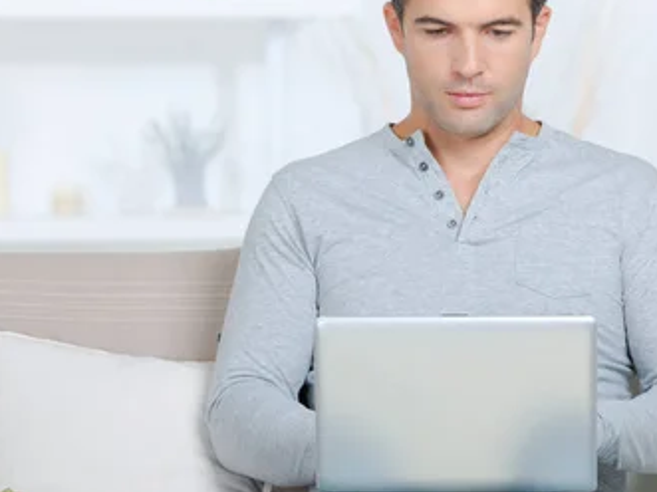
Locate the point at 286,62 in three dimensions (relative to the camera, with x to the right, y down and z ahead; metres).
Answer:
(-0.10, -0.43, 7.45)

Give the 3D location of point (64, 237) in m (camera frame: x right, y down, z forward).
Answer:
(-0.59, -0.02, 7.15)

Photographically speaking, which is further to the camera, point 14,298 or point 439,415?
point 14,298

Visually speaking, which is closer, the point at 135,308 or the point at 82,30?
the point at 135,308

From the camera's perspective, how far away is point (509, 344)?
2.74m

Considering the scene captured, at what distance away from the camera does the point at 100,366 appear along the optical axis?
3.70 meters

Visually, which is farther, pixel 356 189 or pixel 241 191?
pixel 241 191

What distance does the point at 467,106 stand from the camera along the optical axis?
3.50 metres

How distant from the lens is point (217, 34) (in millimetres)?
7640

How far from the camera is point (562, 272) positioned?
3.47m

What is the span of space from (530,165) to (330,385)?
0.89m

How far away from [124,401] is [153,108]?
13.2 ft

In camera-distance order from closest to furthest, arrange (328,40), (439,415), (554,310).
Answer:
(439,415), (554,310), (328,40)

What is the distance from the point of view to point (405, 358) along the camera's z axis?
2.75 meters

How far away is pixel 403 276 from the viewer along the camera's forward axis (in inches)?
138

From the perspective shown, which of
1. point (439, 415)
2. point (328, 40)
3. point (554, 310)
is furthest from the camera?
point (328, 40)

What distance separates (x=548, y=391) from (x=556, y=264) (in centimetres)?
75

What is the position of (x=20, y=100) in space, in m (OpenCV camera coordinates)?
(-0.73, -0.35, 7.62)

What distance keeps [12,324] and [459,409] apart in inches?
49.5

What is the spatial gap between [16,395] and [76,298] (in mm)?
284

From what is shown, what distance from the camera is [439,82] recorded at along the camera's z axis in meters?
3.50

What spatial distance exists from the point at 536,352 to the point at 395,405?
0.13 meters

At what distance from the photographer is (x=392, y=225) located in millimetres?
3565
